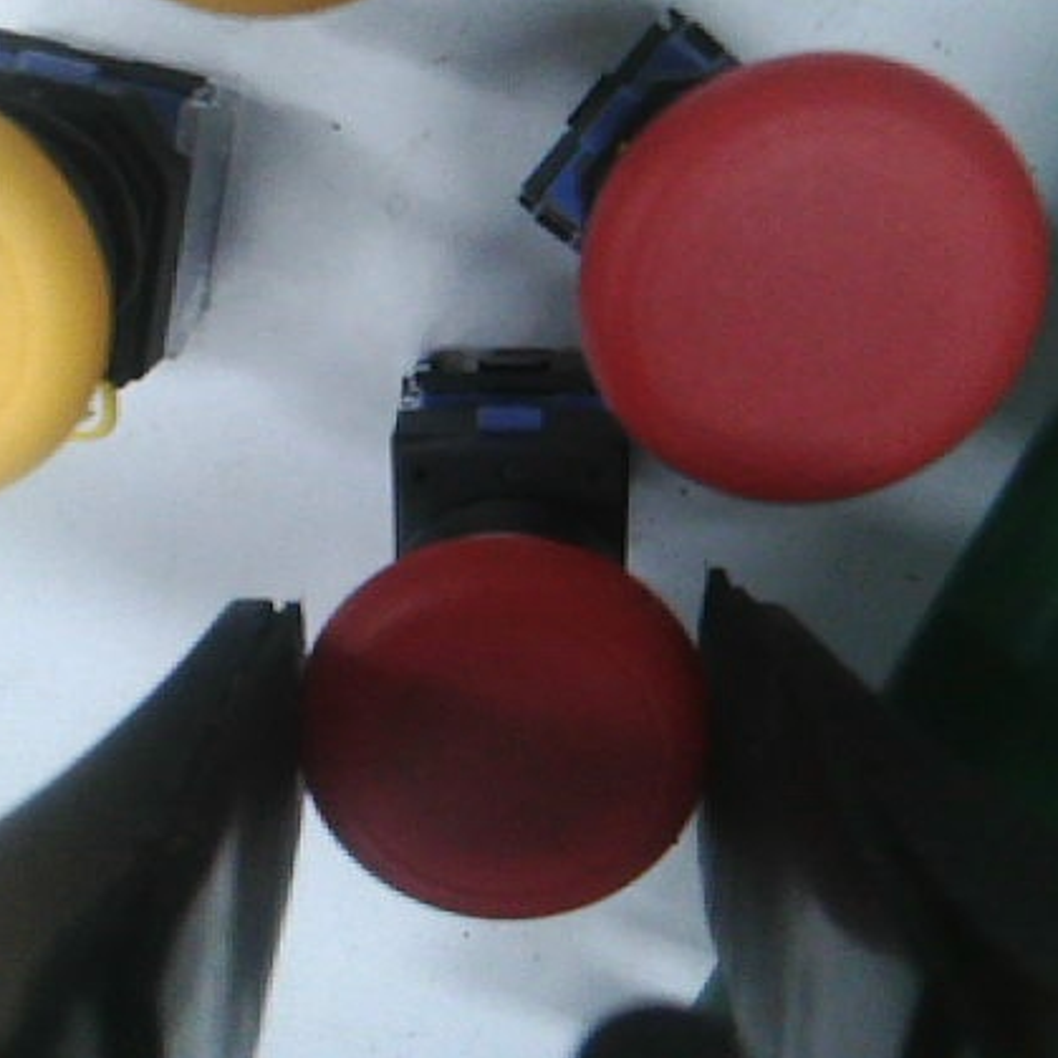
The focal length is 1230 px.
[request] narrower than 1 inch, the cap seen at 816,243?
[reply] no
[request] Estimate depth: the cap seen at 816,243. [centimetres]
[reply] approx. 9.9 centimetres
